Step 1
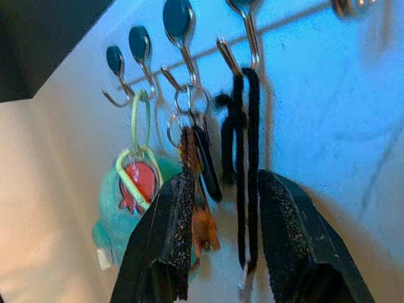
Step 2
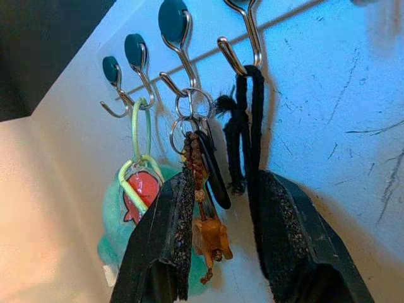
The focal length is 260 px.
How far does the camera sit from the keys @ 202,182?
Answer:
~11.4 cm
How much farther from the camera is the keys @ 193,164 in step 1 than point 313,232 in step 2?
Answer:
4.4 cm
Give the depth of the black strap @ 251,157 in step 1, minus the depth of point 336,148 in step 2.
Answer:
2.6 cm
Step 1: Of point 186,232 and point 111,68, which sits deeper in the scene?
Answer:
Point 111,68
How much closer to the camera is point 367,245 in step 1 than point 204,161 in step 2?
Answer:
2.9 cm
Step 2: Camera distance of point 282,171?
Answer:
~10.3 cm
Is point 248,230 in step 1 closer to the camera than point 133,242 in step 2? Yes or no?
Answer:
No
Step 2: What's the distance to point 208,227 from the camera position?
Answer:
~11.4 cm
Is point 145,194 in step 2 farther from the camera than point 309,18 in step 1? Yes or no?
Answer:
Yes
